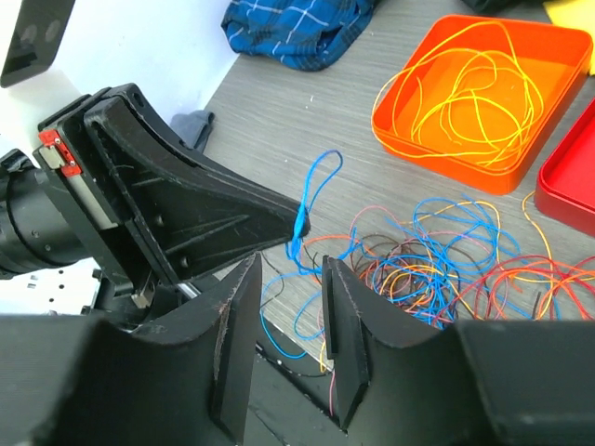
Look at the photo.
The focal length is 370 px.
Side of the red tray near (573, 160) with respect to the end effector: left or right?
Hmm, right.
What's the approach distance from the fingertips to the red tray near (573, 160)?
Still 21.9 cm.
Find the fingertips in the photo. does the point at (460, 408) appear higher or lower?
In the photo, the point at (460, 408) appears lower than the fingertips.
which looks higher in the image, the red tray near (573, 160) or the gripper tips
In the image, the red tray near (573, 160) appears higher than the gripper tips.
